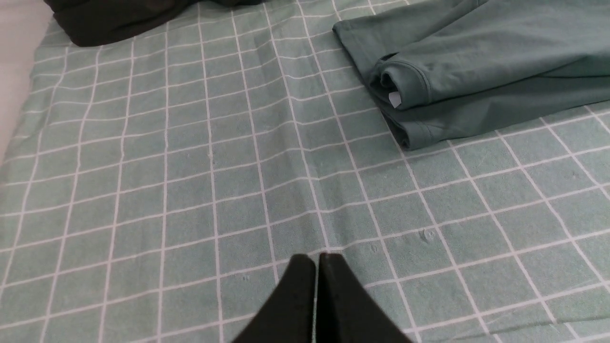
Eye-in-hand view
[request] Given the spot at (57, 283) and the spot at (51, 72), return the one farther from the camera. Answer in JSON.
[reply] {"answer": "spot at (51, 72)"}
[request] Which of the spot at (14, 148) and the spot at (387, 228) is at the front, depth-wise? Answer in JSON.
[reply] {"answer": "spot at (387, 228)"}
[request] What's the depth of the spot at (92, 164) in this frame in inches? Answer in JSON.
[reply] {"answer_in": 18.2}
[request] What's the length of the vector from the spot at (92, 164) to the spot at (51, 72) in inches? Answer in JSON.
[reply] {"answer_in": 8.4}
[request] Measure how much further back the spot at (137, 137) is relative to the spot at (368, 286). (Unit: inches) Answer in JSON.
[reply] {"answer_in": 5.6}
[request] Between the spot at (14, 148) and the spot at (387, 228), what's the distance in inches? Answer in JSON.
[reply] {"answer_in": 16.8}
